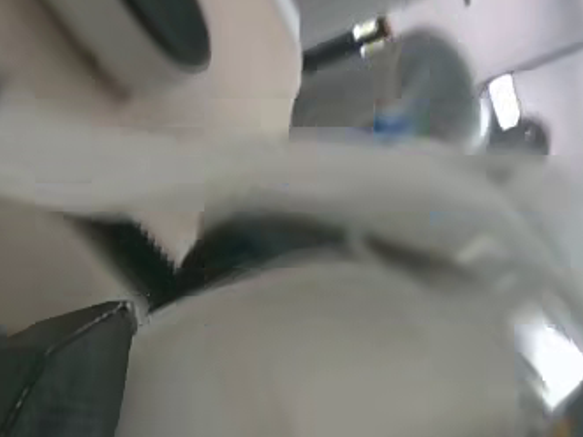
[INFO] pixel (73, 355) depth: 8 cm
[INFO] nearest pick (pixel (177, 386), pixel (154, 83)): pixel (177, 386)
[INFO] pixel (124, 319) z-depth: 10 cm
[INFO] depth reading for pixel (34, 432): 7 cm
[INFO] range delta pixel (122, 66) minus pixel (168, 402): 20 cm
[INFO] Euclidean distance pixel (73, 355) to pixel (154, 83): 23 cm
